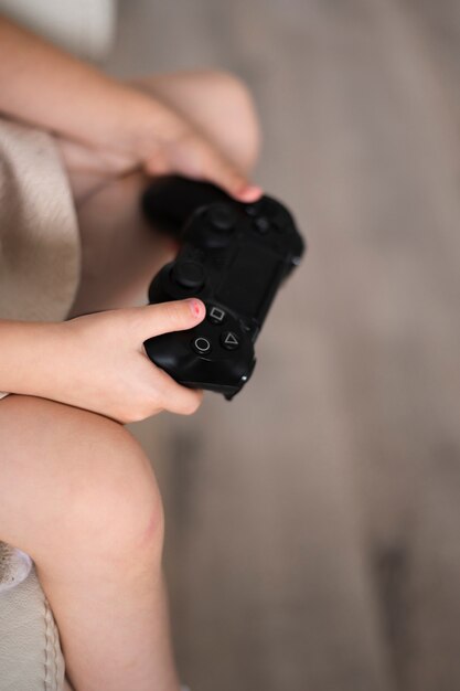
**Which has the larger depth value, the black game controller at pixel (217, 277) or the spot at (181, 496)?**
The spot at (181, 496).

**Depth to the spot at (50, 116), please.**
78.3 cm.

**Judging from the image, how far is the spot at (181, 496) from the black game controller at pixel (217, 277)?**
26.1 cm.

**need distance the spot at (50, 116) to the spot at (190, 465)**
30.1 cm.

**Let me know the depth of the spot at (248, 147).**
86.4 cm.

